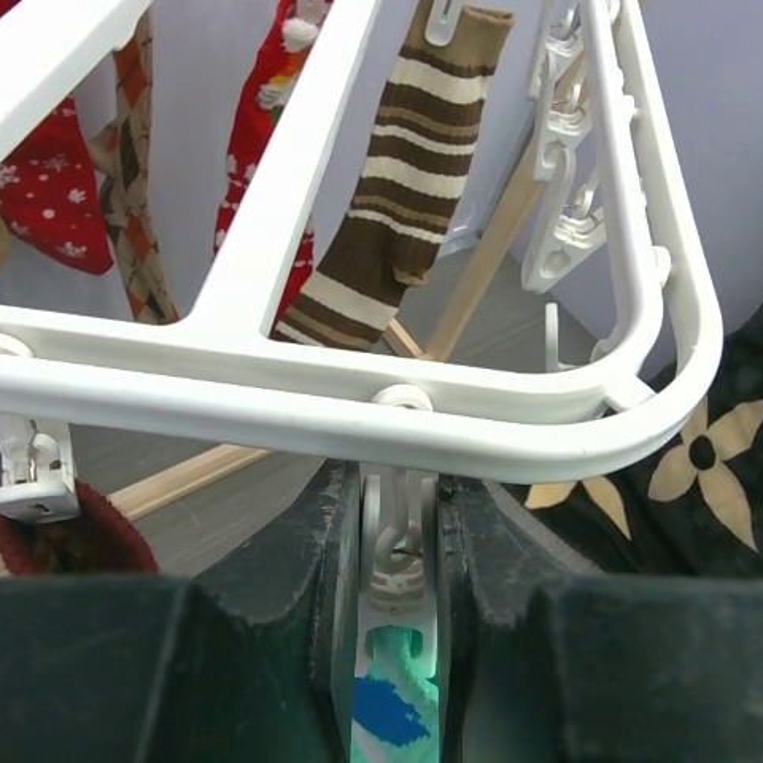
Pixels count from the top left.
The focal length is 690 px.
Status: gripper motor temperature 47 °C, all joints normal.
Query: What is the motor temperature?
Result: 47 °C
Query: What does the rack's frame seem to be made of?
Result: It seems to be made of white plastic.
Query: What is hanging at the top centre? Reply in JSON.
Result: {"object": "striped sock"}
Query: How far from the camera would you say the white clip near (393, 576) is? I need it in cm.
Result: 13.1 centimeters.
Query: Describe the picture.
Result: A gripper holds a white clip hanging from a white plastic drying rack, with patterned socks hanging from the rack behind it.
